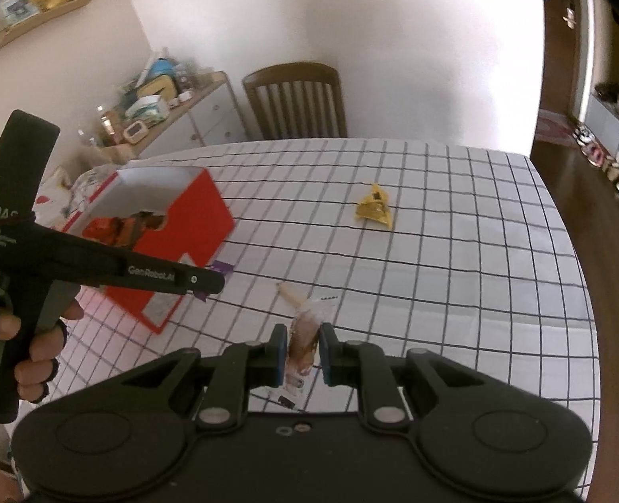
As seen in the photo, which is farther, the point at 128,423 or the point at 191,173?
the point at 191,173

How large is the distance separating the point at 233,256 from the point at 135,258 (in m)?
0.261

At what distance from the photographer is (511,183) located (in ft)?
1.211

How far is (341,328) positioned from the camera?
29.1cm

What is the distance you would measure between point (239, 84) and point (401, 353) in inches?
48.16

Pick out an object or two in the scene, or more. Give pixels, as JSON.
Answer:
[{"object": "clear-wrapped brown snack bar", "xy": [303, 340]}]

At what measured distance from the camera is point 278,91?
1069mm

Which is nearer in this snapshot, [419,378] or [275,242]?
[419,378]

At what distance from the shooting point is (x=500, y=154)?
41.7 centimetres

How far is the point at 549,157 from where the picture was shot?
145.2 centimetres

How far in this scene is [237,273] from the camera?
369 mm

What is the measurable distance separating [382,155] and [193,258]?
0.338 meters

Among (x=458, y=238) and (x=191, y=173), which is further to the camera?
(x=191, y=173)

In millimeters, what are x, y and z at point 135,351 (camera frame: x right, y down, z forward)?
(-224, 127, 320)

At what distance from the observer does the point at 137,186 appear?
1.573ft

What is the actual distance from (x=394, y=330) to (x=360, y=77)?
3.267 feet

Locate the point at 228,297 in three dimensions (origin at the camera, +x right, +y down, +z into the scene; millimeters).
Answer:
(-98, 55, 348)

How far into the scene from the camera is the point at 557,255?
276mm
